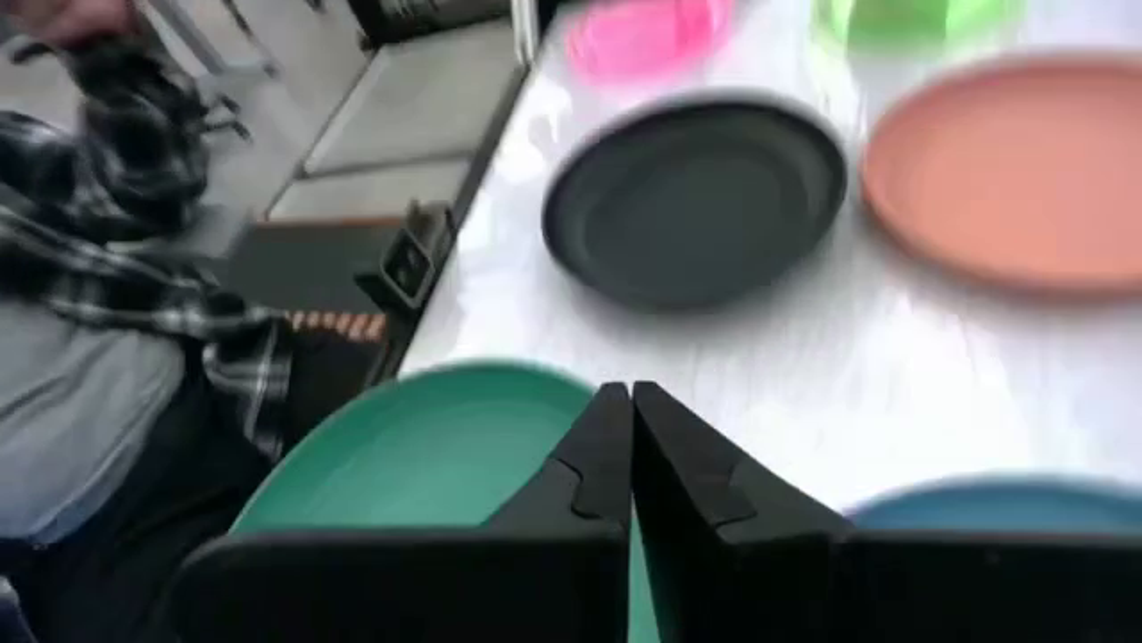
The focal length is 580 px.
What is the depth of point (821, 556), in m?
0.04
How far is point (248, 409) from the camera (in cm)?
42.5
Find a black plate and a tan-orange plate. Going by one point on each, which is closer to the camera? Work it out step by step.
Black plate: at (695, 179), depth ≈ 42.1 cm
Tan-orange plate: at (1017, 170), depth ≈ 33.8 cm
Depths: 33.8 < 42.1
Answer: tan-orange plate
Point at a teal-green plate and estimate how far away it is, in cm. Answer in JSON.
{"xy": [420, 454], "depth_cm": 34.6}
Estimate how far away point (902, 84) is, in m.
0.41
